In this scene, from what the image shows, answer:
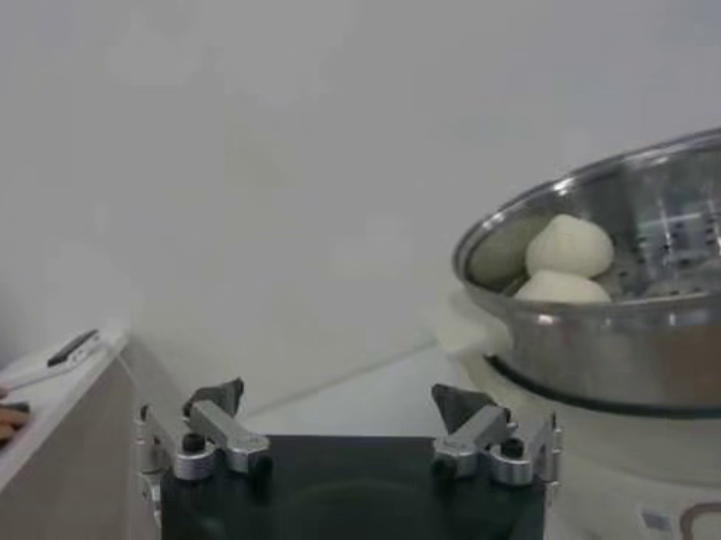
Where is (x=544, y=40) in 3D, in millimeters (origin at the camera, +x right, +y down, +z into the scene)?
(226, -285, 617)

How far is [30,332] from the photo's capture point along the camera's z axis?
0.691m

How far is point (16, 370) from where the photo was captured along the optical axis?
0.650 meters

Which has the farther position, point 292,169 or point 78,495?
point 78,495

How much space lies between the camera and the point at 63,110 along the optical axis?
0.608m

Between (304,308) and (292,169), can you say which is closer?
(292,169)

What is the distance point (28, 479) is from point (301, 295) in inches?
22.44

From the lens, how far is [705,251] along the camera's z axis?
42.2 cm

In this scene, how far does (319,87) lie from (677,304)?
498 millimetres

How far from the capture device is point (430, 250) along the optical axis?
2.273 feet

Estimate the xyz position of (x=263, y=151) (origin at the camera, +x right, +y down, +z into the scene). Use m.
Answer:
(-0.131, -0.158, 0.640)

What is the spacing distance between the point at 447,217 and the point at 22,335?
656 millimetres

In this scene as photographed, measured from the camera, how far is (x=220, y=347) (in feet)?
2.350

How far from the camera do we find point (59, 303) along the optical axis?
681 millimetres

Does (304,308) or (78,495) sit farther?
(78,495)

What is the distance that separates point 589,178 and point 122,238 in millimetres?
586

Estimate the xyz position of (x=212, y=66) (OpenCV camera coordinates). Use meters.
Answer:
(-0.191, -0.261, 0.605)

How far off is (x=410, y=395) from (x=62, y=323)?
52.4cm

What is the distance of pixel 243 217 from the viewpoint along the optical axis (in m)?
0.664

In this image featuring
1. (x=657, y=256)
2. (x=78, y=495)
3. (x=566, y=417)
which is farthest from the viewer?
(x=78, y=495)

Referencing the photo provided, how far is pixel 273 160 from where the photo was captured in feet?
2.113

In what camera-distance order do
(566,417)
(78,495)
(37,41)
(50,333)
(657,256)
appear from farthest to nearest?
(78,495) → (50,333) → (37,41) → (657,256) → (566,417)

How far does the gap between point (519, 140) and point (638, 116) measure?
0.152 meters
